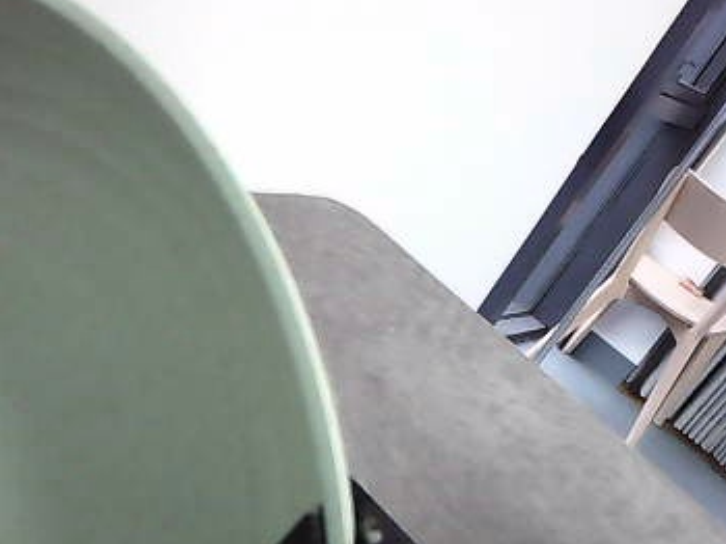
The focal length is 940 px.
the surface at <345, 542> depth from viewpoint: 11.5cm
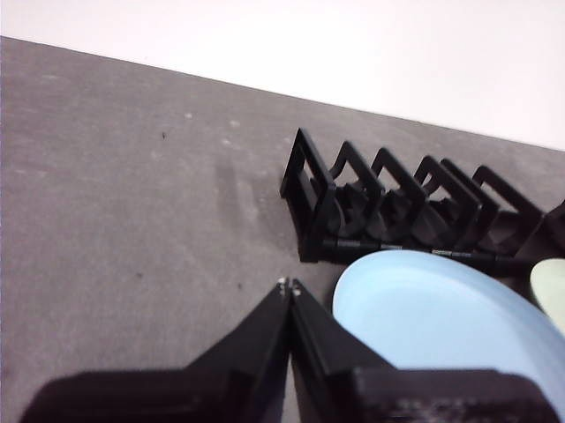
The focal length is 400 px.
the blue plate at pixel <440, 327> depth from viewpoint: 33.3cm
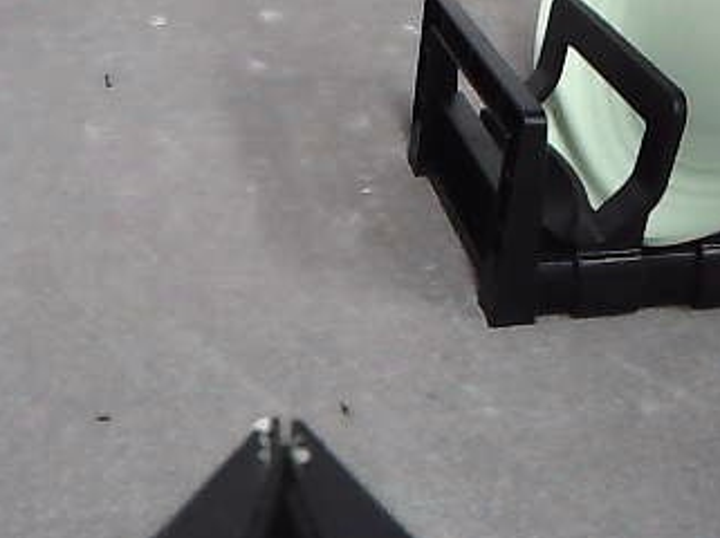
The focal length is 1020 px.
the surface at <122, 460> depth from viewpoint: 28.9cm
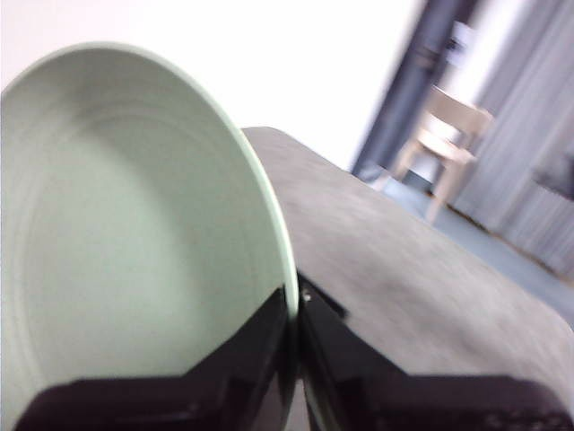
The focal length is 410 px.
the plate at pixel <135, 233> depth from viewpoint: 17.3cm
